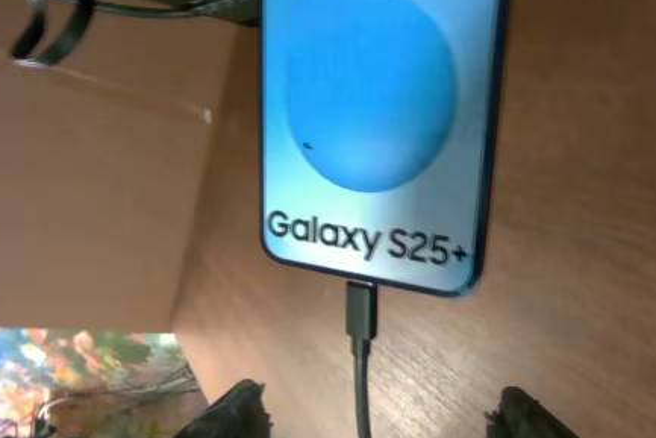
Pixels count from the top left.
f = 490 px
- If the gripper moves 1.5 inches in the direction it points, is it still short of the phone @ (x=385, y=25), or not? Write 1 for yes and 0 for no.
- 1
